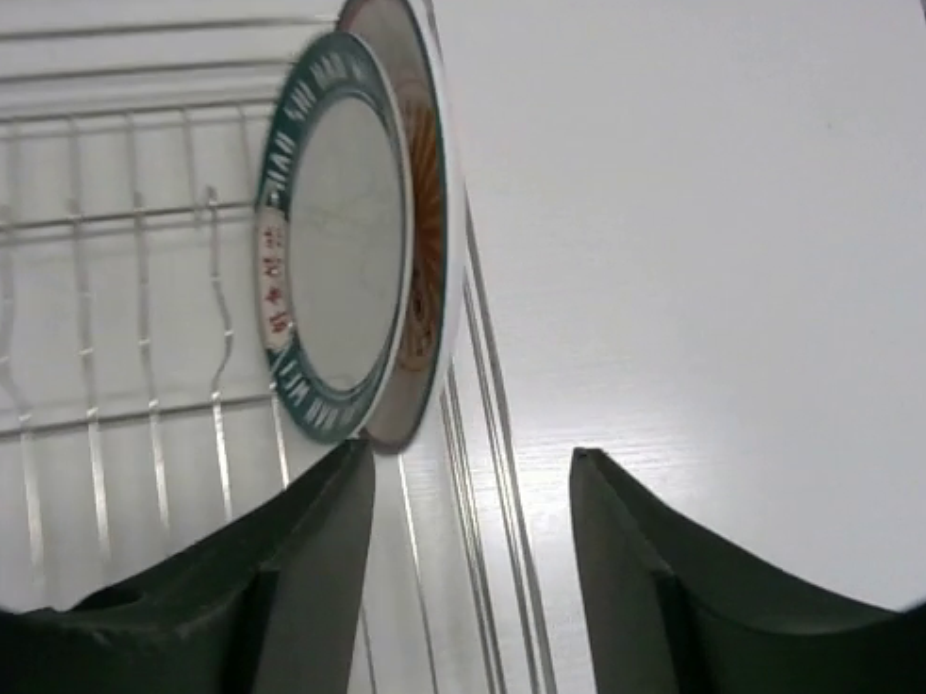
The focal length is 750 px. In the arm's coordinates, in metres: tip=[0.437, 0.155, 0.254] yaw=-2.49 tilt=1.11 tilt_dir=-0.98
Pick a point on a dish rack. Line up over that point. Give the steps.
Dish rack: pixel (74, 413)
Going straight down, the gripper lands at: (413, 516)
Offset right in the image ≈ -0.179 m
Offset up in the image ≈ 0.054 m
Image right, in the arm's axes = (cos(yaw), sin(yaw)) = (cos(-2.49), sin(-2.49)) = (-0.795, -0.606)
Image up, in the arm's axes = (-sin(yaw), cos(yaw)) = (0.606, -0.795)
Move = offset right × image right + offset up × image up = -0.179 × (-0.795, -0.606) + 0.054 × (0.606, -0.795) = (0.175, 0.066) m
Goal = tip + move = (0.437, 0.155) + (0.175, 0.066) = (0.612, 0.221) m
Length of the move = √(0.175² + 0.066²) = 0.187 m
Lined up before moving (within 0.02 m)? 0.187 ≥ 0.02, so no
